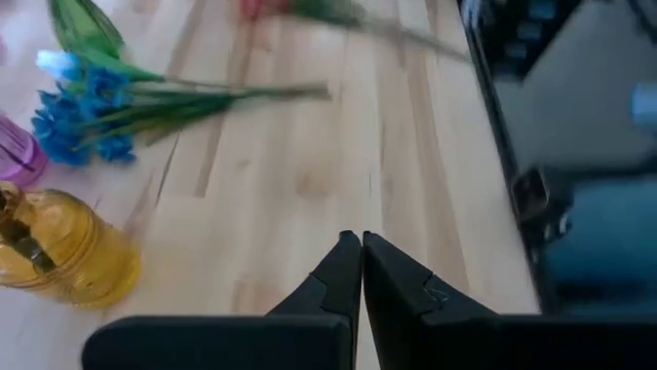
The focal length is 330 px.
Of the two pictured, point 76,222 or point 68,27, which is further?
point 68,27

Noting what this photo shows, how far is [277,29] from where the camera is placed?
46.7 cm

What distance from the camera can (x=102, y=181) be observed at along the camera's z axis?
328 millimetres

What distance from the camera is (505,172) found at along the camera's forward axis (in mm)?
372

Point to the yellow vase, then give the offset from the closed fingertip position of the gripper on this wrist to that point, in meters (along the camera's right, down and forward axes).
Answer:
[64, 250], offset (-0.182, 0.021, 0.101)

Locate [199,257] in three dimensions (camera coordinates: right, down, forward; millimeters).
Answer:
(-119, 62, 299)

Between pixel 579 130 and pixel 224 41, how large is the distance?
1.593 ft

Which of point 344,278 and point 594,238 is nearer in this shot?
point 344,278

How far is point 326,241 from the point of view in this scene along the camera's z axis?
0.316m

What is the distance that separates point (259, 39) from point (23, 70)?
0.923 feet

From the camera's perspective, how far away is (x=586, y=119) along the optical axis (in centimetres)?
44.3

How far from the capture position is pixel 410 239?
32.4 cm

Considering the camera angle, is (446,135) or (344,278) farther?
(446,135)

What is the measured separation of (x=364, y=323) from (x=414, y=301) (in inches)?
9.48

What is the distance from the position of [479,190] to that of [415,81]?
17.0 centimetres

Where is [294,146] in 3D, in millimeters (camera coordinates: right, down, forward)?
(-41, -46, 368)

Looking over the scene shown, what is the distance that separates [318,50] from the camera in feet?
1.481

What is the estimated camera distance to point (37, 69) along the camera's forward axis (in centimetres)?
39.3
